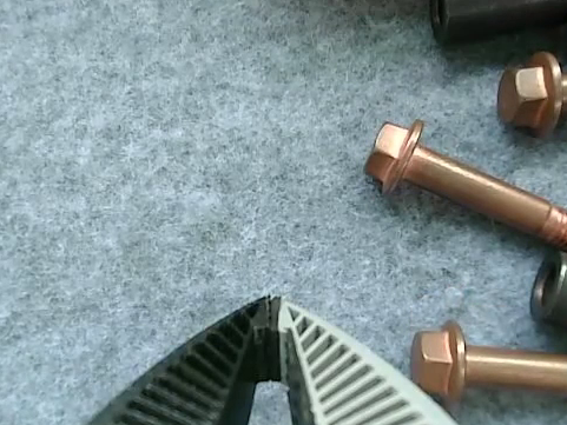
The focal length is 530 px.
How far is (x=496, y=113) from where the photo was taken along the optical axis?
134mm

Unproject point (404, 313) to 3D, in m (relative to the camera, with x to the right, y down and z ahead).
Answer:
(0.030, 0.025, 0.128)

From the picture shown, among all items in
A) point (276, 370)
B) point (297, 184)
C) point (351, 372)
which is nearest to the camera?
point (351, 372)

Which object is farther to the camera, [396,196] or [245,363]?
[396,196]

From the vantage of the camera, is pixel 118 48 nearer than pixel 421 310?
No

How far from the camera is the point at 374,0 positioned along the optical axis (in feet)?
0.469

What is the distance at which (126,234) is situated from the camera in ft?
0.459

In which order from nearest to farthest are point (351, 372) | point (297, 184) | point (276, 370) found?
point (351, 372)
point (276, 370)
point (297, 184)

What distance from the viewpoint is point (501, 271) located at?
0.127 meters

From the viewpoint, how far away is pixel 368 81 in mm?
139

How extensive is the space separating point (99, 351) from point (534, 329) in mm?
107

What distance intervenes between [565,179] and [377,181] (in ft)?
0.148

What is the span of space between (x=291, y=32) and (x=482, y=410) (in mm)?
106

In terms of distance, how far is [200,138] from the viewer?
0.464ft

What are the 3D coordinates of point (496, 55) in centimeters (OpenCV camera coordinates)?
(5.5, -4.0, 13.6)

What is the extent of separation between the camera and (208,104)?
0.468ft

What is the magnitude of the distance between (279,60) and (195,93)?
24 millimetres

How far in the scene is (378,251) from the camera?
132 millimetres

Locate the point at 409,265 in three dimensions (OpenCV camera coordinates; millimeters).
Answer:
(31, 13, 130)

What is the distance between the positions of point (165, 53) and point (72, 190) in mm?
44

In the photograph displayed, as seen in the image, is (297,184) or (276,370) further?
(297,184)

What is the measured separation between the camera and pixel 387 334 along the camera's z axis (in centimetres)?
12.8

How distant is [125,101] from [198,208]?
36mm
